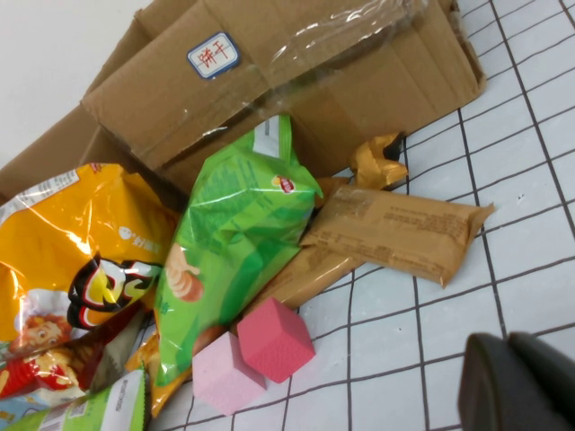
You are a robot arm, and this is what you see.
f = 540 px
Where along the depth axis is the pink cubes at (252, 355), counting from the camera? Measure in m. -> 0.330 m
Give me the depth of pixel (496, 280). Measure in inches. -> 11.7 in
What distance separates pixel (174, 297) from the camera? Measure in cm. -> 35.2 cm
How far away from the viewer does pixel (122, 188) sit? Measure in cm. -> 33.6 cm
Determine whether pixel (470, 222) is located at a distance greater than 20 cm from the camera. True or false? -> True
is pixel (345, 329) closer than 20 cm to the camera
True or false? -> False
